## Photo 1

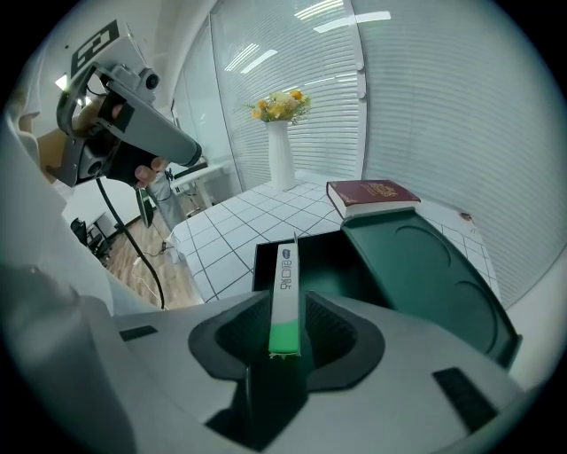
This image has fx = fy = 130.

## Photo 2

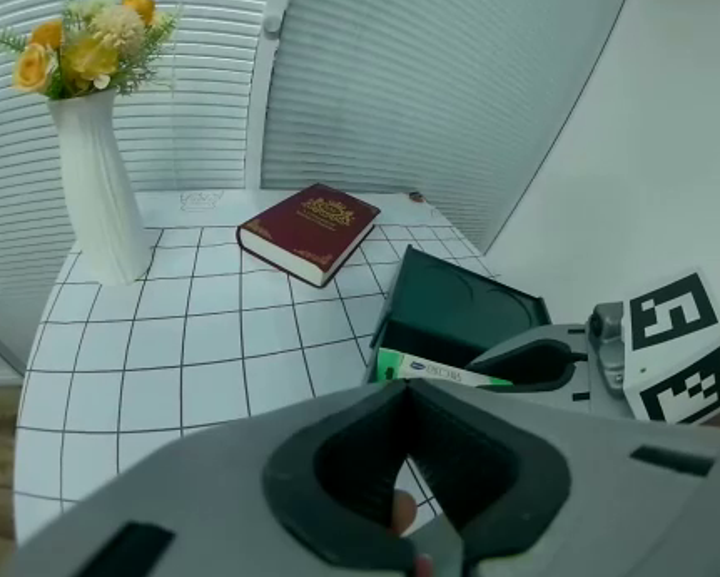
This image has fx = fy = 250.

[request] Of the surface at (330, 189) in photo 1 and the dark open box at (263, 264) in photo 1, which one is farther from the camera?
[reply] Farther: the surface at (330, 189) in photo 1
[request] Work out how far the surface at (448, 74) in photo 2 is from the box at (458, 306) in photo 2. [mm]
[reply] Around 586 millimeters.
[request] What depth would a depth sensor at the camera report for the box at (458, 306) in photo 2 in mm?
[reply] It's about 312 millimeters away.
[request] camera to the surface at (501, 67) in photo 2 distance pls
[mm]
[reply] I'd estimate 477 millimeters.
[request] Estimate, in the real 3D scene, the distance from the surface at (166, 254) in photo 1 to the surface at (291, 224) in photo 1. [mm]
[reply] approx 1936 millimeters
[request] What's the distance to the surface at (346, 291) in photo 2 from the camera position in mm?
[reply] I'd estimate 384 millimeters.
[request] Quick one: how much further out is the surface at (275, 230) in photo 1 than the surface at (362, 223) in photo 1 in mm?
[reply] Roughly 130 millimeters farther from the camera.
